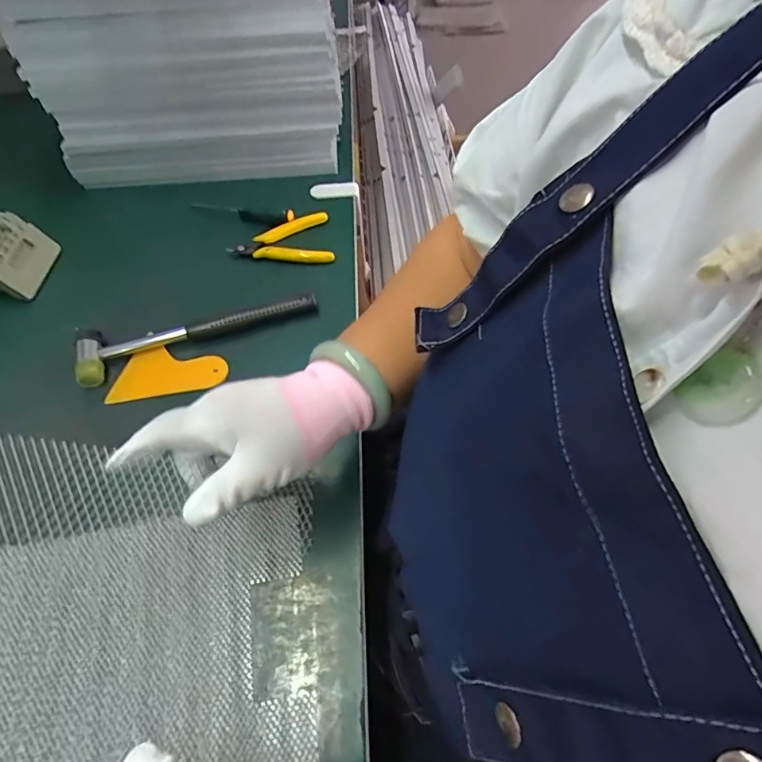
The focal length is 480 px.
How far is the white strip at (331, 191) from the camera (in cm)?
62.1
